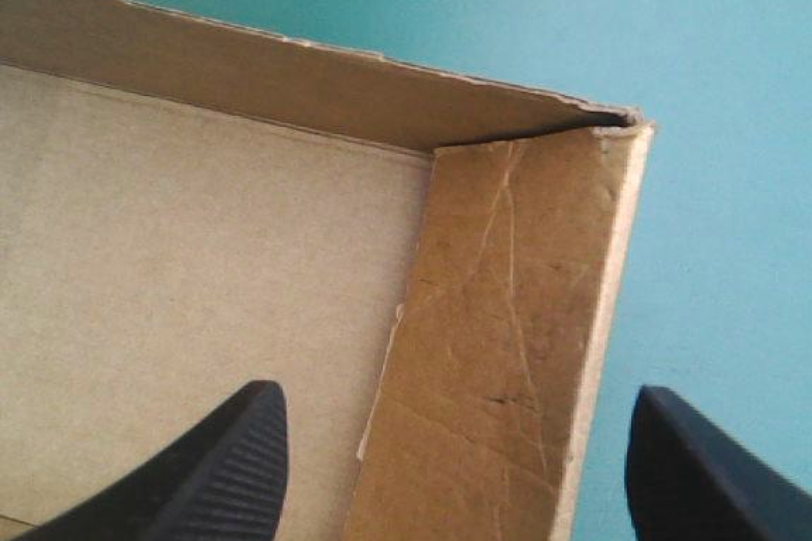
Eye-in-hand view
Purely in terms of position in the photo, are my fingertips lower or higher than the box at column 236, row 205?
lower
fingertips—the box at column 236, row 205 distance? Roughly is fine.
7 inches
